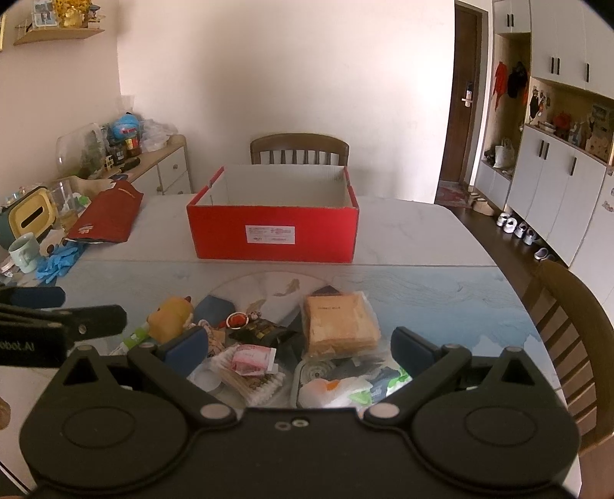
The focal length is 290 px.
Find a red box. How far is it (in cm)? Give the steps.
Location: (254, 212)
Edges: (186, 209), (358, 214)
Size in the image = √((358 - 186)² + (214 - 209)²) = 172 px
True size ≈ 27.5 cm
Distance from the camera = focal length · true size / size in the image = 290 · 27.5 / 172 = 46.4 cm
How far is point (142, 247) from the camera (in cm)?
53.6
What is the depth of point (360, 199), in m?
0.694
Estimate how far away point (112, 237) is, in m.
0.547
